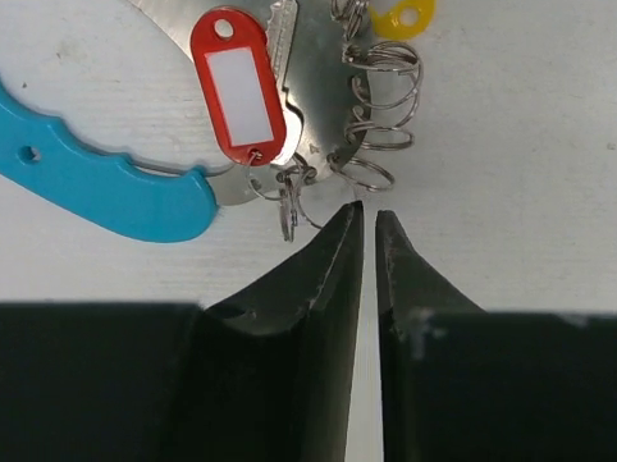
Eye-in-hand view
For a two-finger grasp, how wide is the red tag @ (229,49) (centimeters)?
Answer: 2.2 cm.
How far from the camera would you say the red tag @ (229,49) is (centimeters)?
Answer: 15.0 cm.
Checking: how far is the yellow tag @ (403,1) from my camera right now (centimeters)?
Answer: 15.4 cm.
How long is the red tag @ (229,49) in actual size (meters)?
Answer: 0.050 m.
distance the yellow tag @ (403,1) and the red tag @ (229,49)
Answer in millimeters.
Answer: 55 mm.
